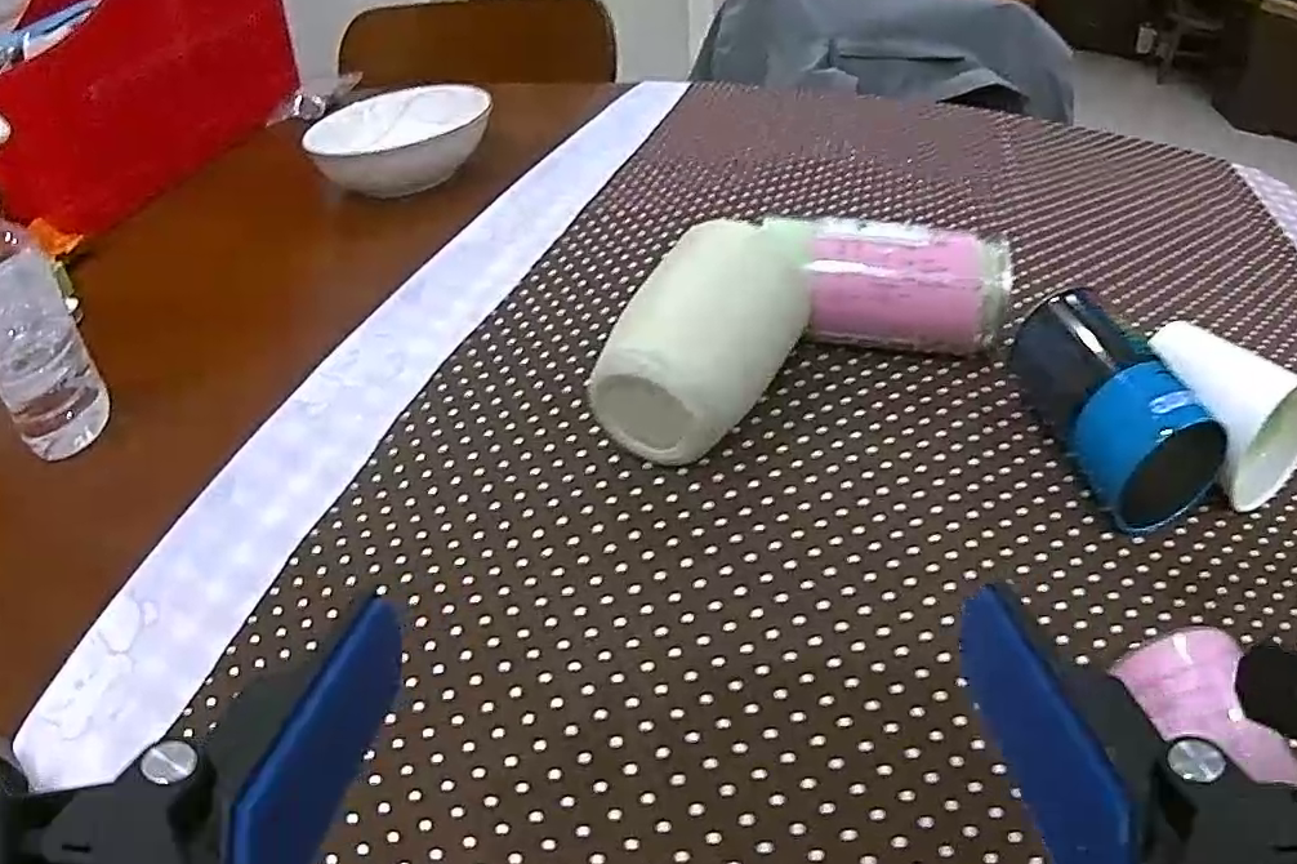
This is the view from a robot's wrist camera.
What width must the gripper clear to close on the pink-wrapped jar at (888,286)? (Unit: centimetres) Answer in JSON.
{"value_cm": 6.4}
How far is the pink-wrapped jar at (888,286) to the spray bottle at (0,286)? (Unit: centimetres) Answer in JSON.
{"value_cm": 49.1}
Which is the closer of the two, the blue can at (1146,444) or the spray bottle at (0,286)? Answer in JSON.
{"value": "blue can"}
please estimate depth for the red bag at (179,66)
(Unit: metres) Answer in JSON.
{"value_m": 0.691}
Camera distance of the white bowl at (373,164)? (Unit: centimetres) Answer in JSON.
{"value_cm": 58.2}
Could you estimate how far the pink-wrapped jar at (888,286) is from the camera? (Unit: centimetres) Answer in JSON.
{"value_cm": 38.5}
